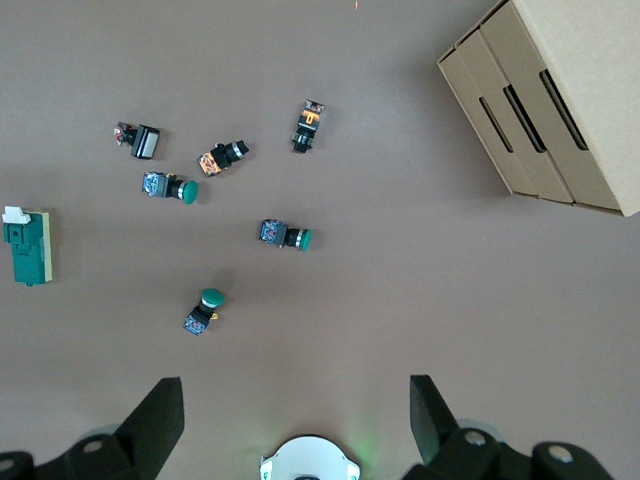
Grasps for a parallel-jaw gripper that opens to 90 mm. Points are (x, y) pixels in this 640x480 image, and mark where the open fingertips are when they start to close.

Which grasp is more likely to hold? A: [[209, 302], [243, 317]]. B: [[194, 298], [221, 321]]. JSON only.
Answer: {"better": "B", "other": "finger_hits_object"}

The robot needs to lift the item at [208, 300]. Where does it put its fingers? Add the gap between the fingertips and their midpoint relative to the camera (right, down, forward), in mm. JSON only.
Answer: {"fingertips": [[192, 300], [221, 318]], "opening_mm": 59, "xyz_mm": [-200, 118, 669]}

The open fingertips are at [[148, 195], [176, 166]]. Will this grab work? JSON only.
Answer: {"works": true}

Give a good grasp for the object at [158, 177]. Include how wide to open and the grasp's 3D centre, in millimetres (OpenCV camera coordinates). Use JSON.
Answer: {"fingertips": [[171, 203], [176, 169]], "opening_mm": 56, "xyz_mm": [-240, -90, 625]}

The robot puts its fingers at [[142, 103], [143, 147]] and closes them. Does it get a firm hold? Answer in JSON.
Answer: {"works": false, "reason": "finger_hits_object"}

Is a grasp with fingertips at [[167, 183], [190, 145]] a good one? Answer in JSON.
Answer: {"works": false, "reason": "misses"}

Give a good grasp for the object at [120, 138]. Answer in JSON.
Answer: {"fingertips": [[137, 119], [137, 162]]}

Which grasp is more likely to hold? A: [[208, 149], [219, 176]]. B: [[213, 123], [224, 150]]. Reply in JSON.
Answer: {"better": "A", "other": "finger_hits_object"}

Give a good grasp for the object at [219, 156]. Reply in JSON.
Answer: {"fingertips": [[215, 140], [236, 171]]}

